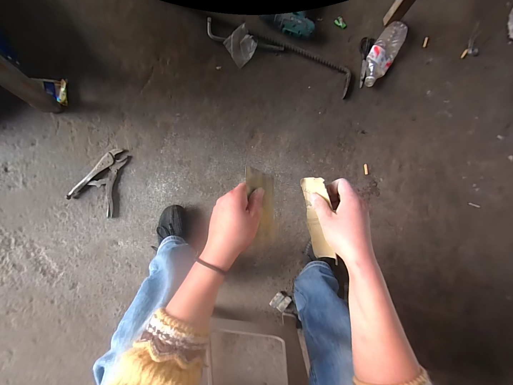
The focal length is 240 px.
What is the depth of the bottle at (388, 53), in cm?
77.7
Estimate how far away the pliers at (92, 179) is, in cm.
74.3
